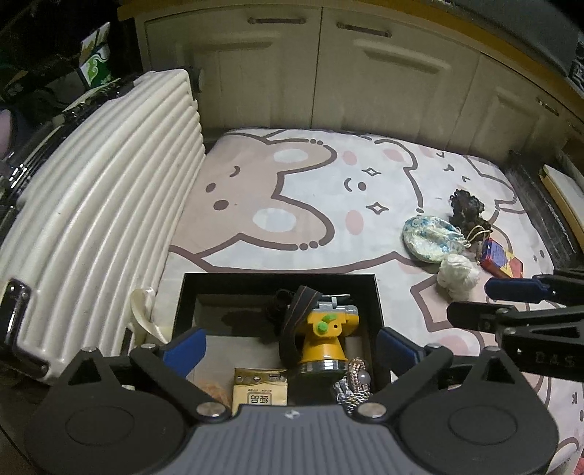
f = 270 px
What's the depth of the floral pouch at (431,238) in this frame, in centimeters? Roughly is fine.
35 cm
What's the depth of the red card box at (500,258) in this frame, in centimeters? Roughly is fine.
36 cm
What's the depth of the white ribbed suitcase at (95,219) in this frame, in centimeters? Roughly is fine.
21 cm
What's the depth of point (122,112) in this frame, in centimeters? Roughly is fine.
24 cm
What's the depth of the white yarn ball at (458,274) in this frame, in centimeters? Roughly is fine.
30 cm
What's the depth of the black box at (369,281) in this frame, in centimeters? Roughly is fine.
27 cm
